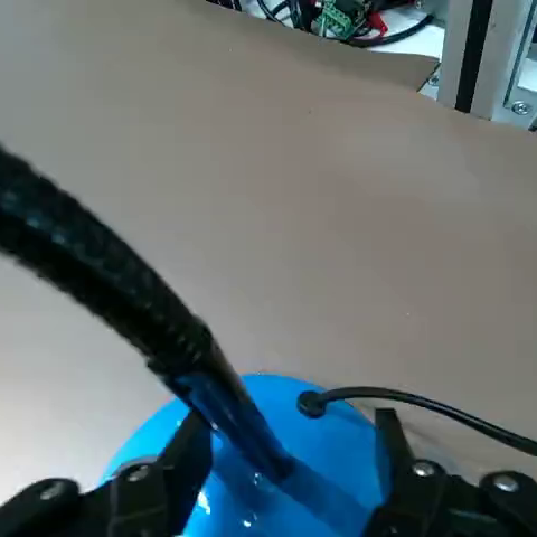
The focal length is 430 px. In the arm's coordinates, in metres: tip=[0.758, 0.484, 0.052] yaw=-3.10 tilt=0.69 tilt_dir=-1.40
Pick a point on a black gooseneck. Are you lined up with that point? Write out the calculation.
Black gooseneck: at (84, 281)
Spot straight below the gripper: (306, 437)
Offset right in the picture ≈ -0.002 m
Offset up in the picture ≈ -0.013 m (measured in the arm's xy plane; from this camera angle, the point appears above the landing spot)
Picture right, in the arm's axes = (cos(yaw), sin(yaw)) = (cos(-3.10), sin(-3.10)) = (-0.999, -0.042)
Picture up, in the arm's axes = (-sin(yaw), cos(yaw)) = (0.042, -0.999)
Move = offset right × picture right + offset up × picture up = -0.002 × (-0.999, -0.042) + (-0.013) × (0.042, -0.999) = (0.001, 0.013) m
Goal = tip + move = (0.758, 0.484) + (0.001, 0.013) = (0.759, 0.497) m
Distance to move = √(0.001² + 0.013²) = 0.013 m
Lined up (within 0.02 m)? 0.013 < 0.02, so yes
